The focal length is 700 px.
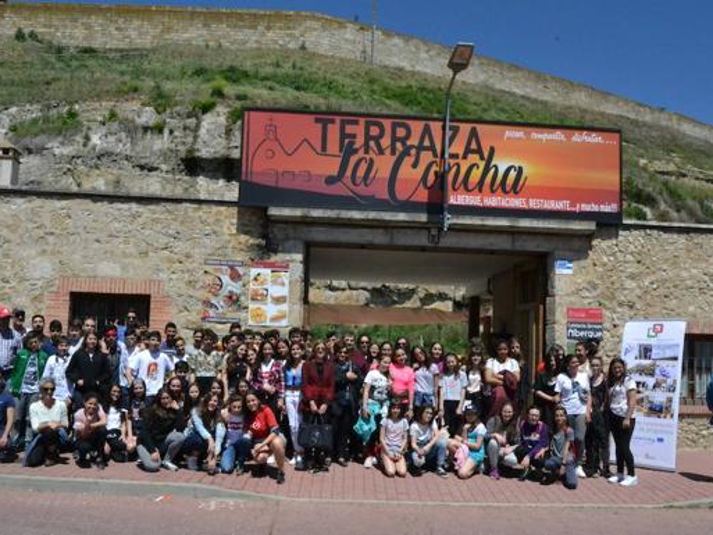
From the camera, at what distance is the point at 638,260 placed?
38.9 ft

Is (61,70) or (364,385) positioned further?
(61,70)

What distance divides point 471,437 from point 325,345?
2212 millimetres

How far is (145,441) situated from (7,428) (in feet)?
5.35

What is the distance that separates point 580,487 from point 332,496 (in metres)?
3.13

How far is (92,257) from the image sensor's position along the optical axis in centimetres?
1112

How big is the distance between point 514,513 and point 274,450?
9.00 feet

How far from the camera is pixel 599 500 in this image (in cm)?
780

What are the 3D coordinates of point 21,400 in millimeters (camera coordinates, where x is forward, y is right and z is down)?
(8747, -4262, 1698)

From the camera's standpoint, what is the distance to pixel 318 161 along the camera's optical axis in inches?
452

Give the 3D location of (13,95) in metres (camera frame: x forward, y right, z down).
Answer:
(27.96, -13.96, -7.01)

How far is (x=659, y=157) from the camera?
39217 millimetres

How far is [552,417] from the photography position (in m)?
9.04

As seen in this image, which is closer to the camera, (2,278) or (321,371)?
(321,371)

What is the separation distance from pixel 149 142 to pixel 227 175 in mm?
3215

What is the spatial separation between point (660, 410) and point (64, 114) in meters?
23.6

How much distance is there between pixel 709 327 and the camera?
38.9 feet

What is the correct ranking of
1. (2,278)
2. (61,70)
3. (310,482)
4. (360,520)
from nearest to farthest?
(360,520) → (310,482) → (2,278) → (61,70)

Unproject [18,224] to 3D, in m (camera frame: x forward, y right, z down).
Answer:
(11.07, -5.44, -0.69)

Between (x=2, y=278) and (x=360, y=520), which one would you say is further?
(x=2, y=278)

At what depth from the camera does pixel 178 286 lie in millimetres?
11205

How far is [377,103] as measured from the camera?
31111 millimetres

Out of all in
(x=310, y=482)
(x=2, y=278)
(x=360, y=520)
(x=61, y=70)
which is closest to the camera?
(x=360, y=520)
